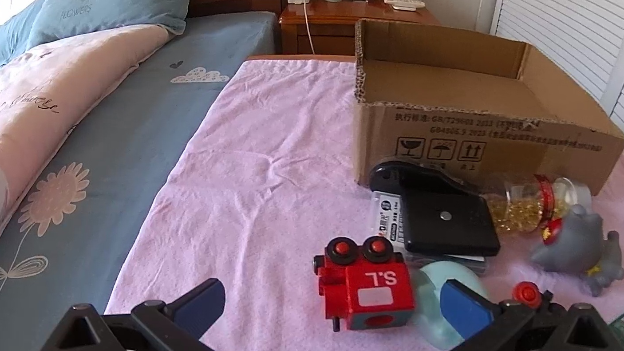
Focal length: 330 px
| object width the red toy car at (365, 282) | 0.051 meters |
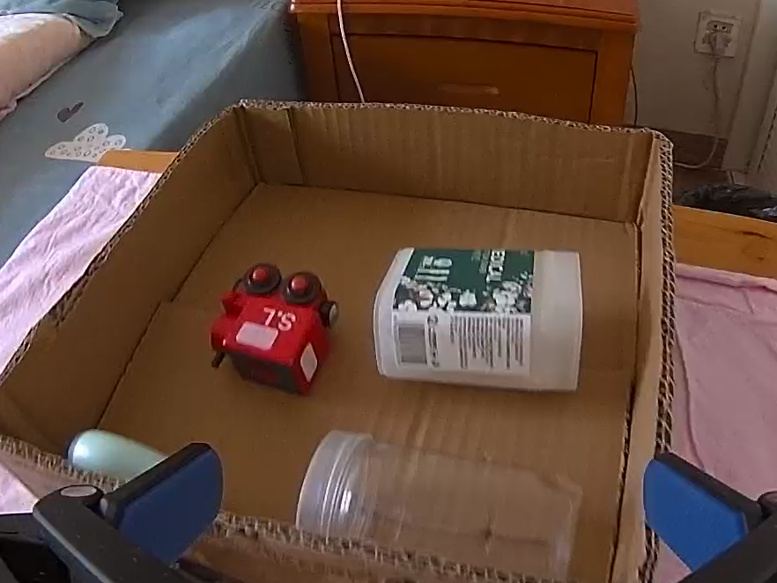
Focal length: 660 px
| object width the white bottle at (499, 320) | 0.082 meters |
